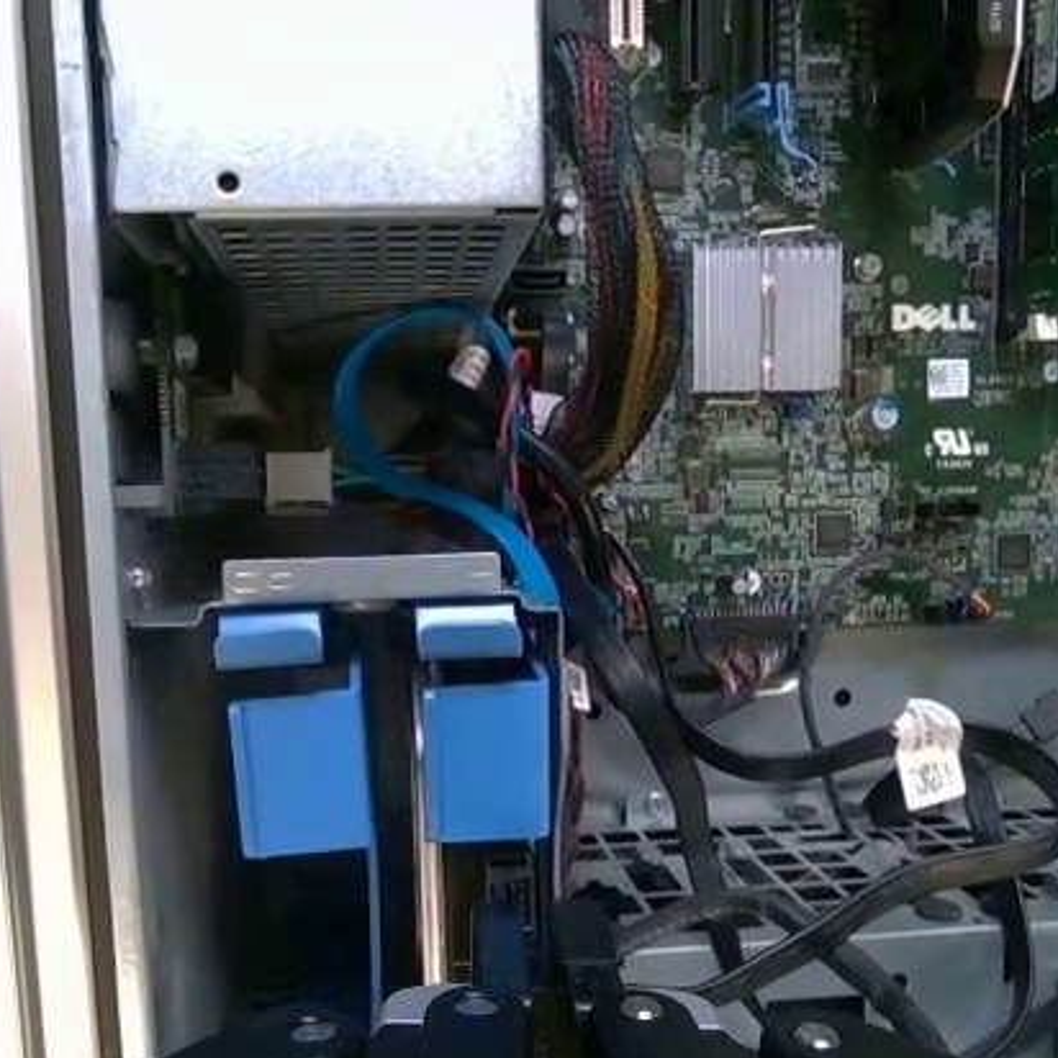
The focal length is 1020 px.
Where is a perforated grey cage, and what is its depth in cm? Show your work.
Location: (345, 147)
Edges: (111, 163), (543, 163)
Size in pixels = 543 - 111 = 432 px
Actual size ~ 6.2 cm
Depth = focal length * actual size / size in pixels = 1020 * 6.2 / 432 = 14.6 cm
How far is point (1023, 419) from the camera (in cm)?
30.5
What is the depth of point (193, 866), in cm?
20.8
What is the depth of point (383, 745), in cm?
17.4
